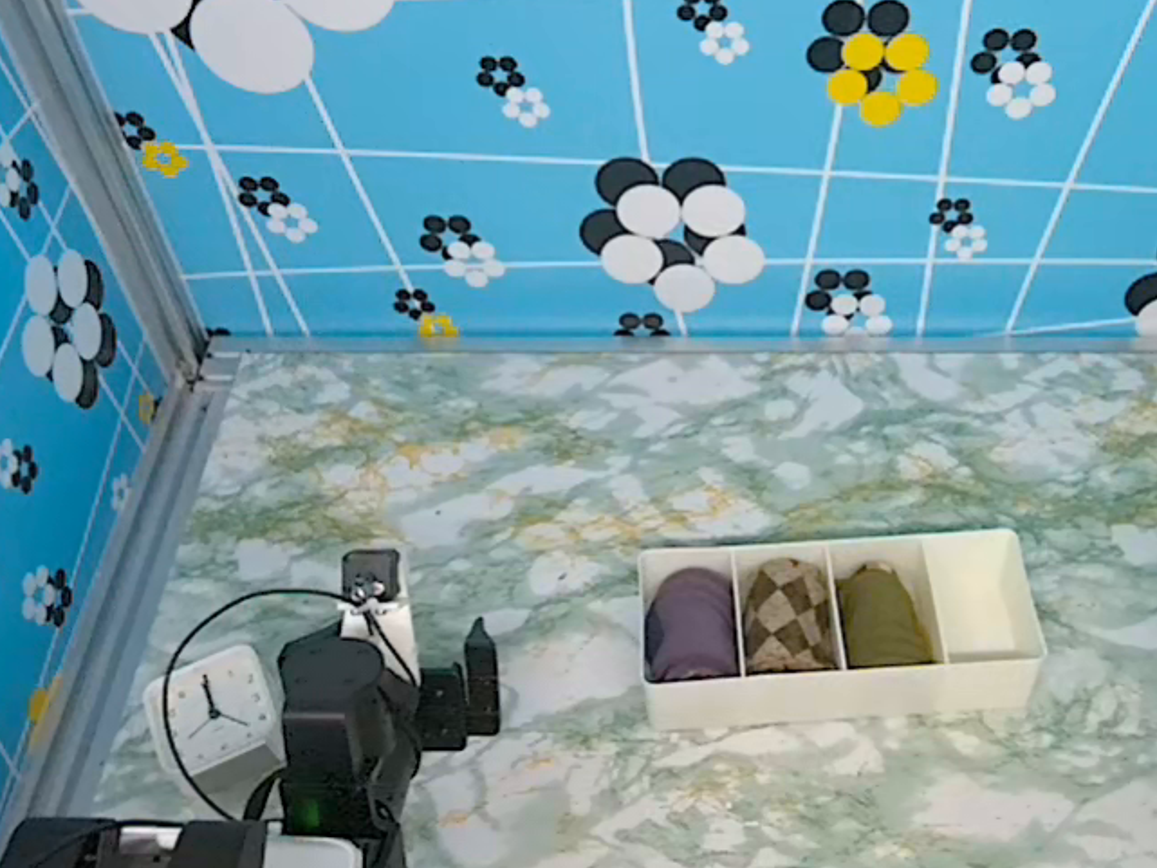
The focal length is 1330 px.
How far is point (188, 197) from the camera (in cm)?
113.5
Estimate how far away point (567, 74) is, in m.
1.062
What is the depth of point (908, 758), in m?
0.962
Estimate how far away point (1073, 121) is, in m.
1.096
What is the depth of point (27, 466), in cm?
102.1
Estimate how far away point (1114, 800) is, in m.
0.947
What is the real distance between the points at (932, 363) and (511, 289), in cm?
39.1
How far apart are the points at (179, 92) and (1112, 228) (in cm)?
78.9
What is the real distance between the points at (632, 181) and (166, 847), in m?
0.743
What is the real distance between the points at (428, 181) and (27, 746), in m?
0.550
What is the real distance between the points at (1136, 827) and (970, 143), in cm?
55.7
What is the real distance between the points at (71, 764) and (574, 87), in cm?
64.5
